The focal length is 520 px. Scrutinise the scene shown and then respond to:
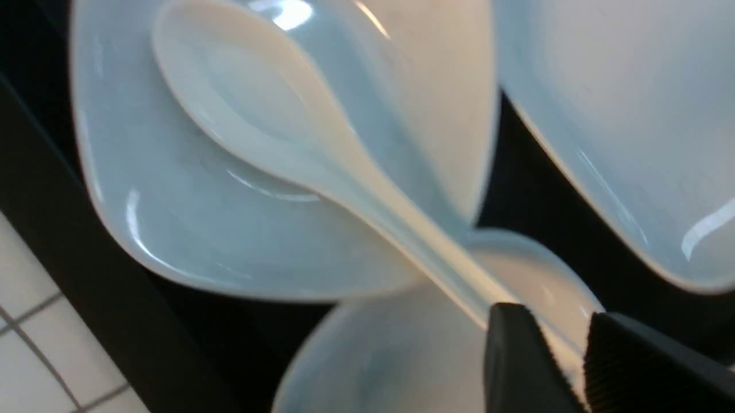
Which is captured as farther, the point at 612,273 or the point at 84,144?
the point at 612,273

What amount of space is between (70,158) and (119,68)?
3.3 cm

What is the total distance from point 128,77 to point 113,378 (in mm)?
110

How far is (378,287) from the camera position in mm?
172

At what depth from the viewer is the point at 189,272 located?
16.9cm

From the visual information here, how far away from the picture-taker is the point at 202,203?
0.178 metres

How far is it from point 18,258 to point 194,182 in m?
0.068

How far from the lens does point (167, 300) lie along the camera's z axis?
17.3 centimetres

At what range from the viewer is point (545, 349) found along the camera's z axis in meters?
0.097

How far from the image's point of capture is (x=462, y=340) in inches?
7.55

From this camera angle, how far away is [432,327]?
0.617 feet

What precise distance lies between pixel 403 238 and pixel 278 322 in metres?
0.066

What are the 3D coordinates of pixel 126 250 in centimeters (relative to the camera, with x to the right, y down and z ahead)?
(-7.6, 1.2, 16.3)

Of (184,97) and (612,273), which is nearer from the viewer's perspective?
(184,97)

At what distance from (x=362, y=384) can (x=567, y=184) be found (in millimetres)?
108

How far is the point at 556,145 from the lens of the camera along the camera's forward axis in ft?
0.638

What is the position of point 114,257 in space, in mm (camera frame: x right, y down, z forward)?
(-83, 14, 170)

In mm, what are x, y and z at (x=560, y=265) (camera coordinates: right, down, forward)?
(68, 19, 186)

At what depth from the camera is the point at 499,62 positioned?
18.7 cm

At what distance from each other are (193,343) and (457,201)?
0.335 ft
